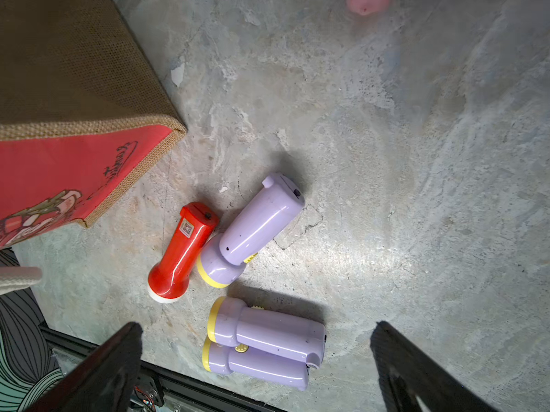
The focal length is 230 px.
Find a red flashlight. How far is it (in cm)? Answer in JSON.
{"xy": [181, 250], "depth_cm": 24.4}
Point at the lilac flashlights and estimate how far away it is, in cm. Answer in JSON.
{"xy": [258, 221], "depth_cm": 19.5}
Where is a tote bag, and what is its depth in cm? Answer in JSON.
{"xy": [23, 71], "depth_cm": 14.8}
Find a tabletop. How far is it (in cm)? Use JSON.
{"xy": [415, 178], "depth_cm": 17.4}
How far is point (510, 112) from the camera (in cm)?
14.6
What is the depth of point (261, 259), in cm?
24.8
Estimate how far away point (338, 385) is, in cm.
25.7
